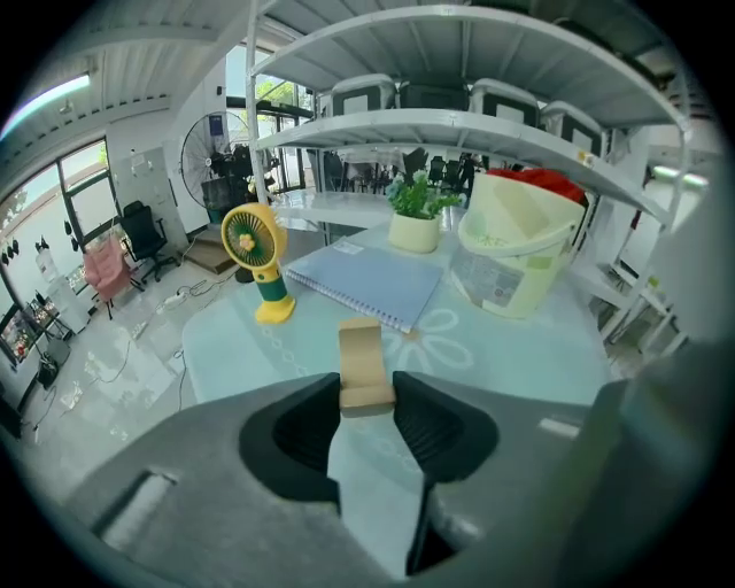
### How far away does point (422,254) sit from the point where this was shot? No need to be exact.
40 centimeters.

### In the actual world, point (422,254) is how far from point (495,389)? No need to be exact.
32 centimeters.

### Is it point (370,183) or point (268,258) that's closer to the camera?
Point (268,258).

